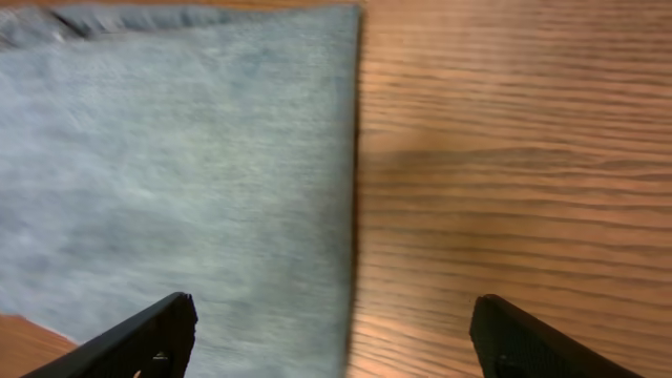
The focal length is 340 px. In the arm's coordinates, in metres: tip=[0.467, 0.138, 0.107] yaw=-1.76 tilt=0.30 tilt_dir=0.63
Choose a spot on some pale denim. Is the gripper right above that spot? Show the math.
Pale denim: pixel (179, 125)
Where the gripper would land: (376, 205)
Offset right in the picture ≈ -0.117 m
Offset up in the picture ≈ 0.046 m
Picture right, in the arm's axes = (cos(yaw), sin(yaw)) = (cos(-1.76), sin(-1.76)) = (-0.188, -0.982)
Picture up, in the arm's axes = (-sin(yaw), cos(yaw)) = (0.982, -0.188)
Move = offset right × picture right + offset up × picture up = -0.117 × (-0.188, -0.982) + 0.046 × (0.982, -0.188) = (0.067, 0.106) m
New position = tip + move = (0.467, 0.138) + (0.067, 0.106) = (0.534, 0.244) m
Length of the move = √(0.067² + 0.106²) = 0.125 m
Lined up (within 0.02 m)? 0.125 ≥ 0.02, so no
